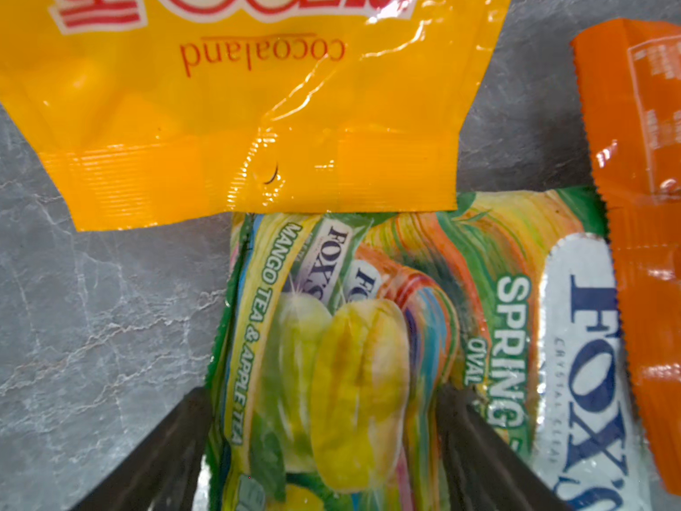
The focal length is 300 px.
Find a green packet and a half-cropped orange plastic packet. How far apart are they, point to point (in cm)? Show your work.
Green packet: pixel (375, 307), depth ≈ 9.1 cm
Half-cropped orange plastic packet: pixel (656, 72), depth ≈ 9.0 cm
Gap across the image ≈ 10.7 cm
Depth gap = 9.1 - 9.0 = 0.1 cm
Straight-line distance = √(gap across the image² + depth gap²) = √(10.7² + 0.1²) = 10.7 cm
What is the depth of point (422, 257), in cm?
9.6
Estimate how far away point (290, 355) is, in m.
0.090
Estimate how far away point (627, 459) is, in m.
0.094
